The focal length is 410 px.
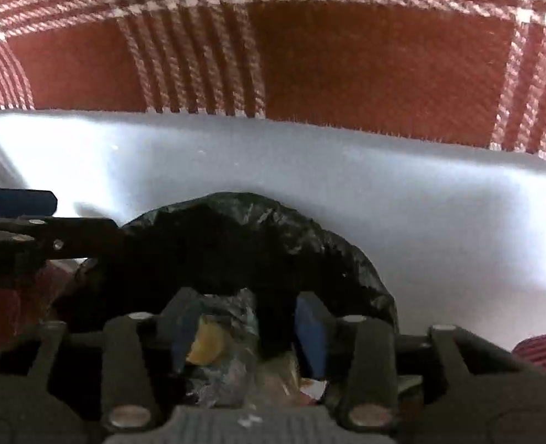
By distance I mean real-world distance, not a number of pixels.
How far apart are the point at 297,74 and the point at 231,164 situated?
17.6 centimetres

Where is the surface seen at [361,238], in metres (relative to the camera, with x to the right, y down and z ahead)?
(0.081, 0.016, 0.373)

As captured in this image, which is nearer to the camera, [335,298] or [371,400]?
[371,400]

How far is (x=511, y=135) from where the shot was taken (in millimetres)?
173

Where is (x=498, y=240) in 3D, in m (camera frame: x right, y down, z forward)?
(0.188, 0.017, 0.308)

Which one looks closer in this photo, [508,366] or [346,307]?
[508,366]

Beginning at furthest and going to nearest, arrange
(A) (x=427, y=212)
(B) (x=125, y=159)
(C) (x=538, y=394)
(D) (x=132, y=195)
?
(D) (x=132, y=195) > (B) (x=125, y=159) > (A) (x=427, y=212) > (C) (x=538, y=394)

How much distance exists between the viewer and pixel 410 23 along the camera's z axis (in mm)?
150

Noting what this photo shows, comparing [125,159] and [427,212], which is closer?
[427,212]

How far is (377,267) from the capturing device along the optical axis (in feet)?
1.297

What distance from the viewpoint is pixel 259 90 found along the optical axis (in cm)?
21.4

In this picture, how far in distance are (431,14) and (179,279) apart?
1.084 ft

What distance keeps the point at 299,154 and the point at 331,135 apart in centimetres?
3.7

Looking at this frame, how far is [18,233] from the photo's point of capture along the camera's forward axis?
0.449 ft

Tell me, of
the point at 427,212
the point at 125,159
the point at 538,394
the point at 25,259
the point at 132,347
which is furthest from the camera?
the point at 125,159

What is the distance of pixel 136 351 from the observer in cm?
7.8

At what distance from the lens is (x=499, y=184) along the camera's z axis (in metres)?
0.265

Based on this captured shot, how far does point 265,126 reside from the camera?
0.312 meters

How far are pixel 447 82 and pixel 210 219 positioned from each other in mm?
242

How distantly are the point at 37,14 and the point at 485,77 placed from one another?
268mm

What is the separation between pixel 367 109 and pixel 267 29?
6.3 centimetres

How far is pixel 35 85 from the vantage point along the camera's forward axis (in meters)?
0.278

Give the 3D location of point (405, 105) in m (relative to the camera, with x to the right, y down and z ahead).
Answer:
(0.064, -0.055, 0.185)
